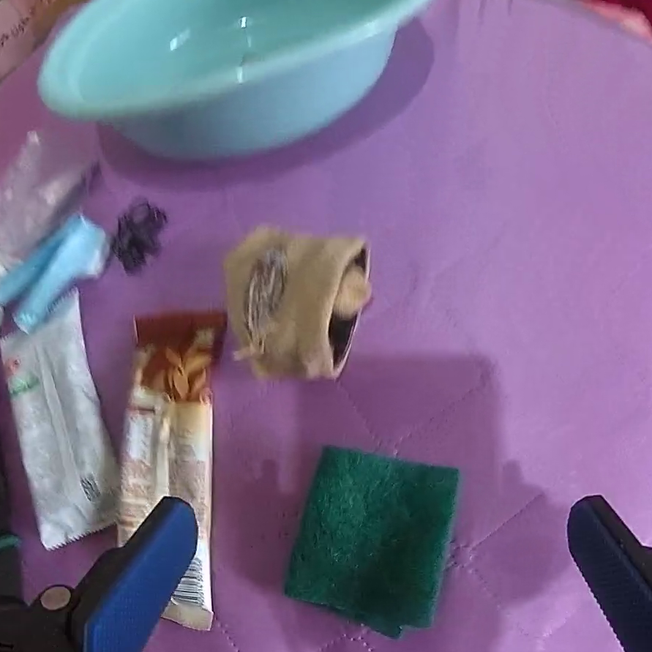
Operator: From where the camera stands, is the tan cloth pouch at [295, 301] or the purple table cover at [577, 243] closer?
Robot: tan cloth pouch
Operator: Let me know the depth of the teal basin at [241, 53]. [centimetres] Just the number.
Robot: 28.9
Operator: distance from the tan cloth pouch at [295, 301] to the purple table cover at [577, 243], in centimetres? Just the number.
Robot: 15.6
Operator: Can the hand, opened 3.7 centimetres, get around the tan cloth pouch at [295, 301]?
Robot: no
